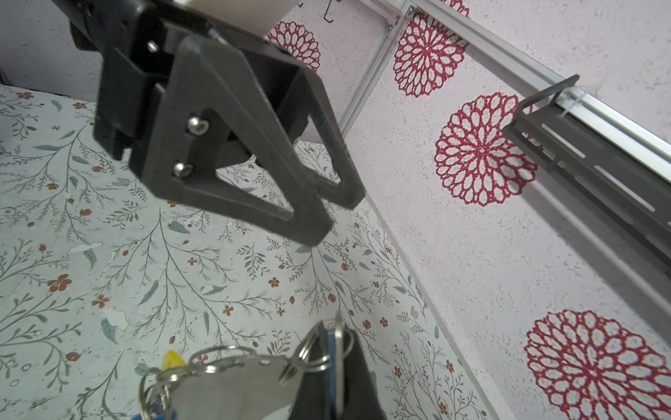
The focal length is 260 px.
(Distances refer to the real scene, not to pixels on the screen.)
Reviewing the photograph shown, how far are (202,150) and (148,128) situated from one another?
20 millimetres

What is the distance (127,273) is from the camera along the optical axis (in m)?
0.333

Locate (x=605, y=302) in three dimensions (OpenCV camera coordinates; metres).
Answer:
(0.404, 0.129, 0.383)

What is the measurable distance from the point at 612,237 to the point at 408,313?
33.8 centimetres

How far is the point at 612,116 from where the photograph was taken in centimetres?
34.9

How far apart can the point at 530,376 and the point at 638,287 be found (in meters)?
0.216

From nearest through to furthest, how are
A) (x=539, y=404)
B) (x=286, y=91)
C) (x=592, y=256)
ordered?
(x=286, y=91), (x=592, y=256), (x=539, y=404)

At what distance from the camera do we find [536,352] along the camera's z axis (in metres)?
0.453

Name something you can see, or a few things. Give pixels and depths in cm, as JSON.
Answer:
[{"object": "key", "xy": [333, 356], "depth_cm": 7.6}]

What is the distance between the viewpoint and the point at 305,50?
62.4 centimetres

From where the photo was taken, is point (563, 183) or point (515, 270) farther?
point (515, 270)

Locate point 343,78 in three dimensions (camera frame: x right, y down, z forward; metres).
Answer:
(0.025, -0.357, 0.723)

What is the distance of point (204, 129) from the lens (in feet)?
0.321

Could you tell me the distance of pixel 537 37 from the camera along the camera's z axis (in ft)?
1.430

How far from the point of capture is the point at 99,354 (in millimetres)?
276

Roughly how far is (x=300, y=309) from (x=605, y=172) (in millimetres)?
468

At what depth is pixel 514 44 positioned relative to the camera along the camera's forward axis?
0.463 m

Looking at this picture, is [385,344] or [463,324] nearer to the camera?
[385,344]
